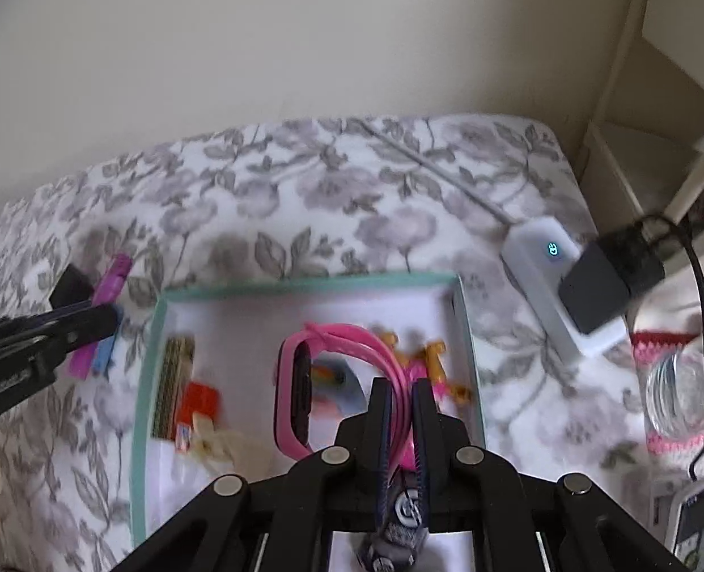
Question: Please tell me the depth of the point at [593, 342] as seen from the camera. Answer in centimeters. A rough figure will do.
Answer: 19 cm.

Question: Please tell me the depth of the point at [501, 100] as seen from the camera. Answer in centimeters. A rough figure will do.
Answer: 37 cm.

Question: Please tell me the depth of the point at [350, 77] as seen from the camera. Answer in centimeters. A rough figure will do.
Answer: 37 cm.

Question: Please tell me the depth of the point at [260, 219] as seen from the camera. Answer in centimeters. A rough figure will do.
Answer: 32 cm.

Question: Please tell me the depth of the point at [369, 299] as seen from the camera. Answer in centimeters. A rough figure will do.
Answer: 25 cm.

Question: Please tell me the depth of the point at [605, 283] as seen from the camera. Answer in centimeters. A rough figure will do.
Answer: 16 cm.

